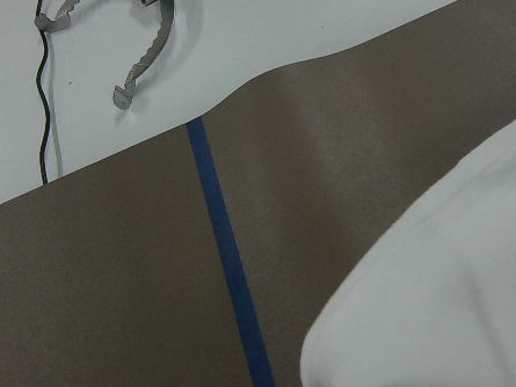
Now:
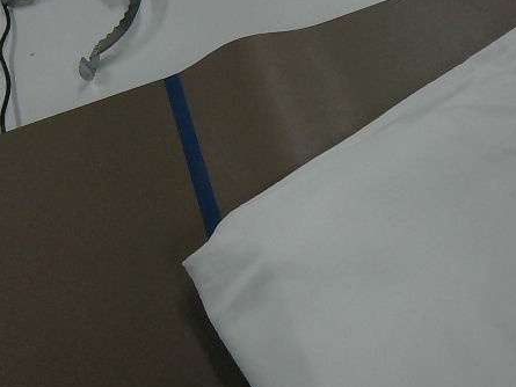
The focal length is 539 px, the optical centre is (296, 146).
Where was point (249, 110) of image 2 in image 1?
[281, 158]
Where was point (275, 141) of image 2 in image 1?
[311, 197]
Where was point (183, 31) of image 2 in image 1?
[220, 46]
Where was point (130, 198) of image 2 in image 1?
[153, 270]
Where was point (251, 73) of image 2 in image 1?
[282, 112]
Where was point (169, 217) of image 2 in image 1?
[196, 292]
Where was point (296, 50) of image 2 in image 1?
[333, 80]
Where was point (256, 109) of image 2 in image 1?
[289, 156]
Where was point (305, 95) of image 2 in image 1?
[345, 137]
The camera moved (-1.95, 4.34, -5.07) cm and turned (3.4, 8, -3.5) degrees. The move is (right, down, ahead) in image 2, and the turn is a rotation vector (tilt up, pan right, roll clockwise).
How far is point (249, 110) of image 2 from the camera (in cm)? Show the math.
Same point in image 1: (281, 158)
Lens distortion: small
Without the rotation = (281, 158) rotated by (-3.4, -8, 3.5) degrees = (203, 187)
Disparity in y = 187 − 110 = 77 px
Pixels from centre = 187 − 146 = 41 px
Depth = (focal length × move down − pixels from centre × move ahead) / disparity = (539 × 4.34 − 41 × (-5.07)) / 77 = (2339.26 − (-207.87)) / 77 = 2547.13 / 77 = 33.1 cm
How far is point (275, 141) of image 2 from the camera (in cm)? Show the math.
Same point in image 1: (311, 197)
Lens distortion: small
Without the rotation = (311, 197) rotated by (-3.4, -8, 3.5) degrees = (231, 228)
Disparity in y = 228 − 141 = 87 px
Pixels from centre = 228 − 146 = 82 px
Depth = (focal length × move down − pixels from centre × move ahead) / disparity = (539 × 4.34 − 82 × (-5.07)) / 87 = (2339.26 − (-415.74)) / 87 = 2755 / 87 = 31.7 cm
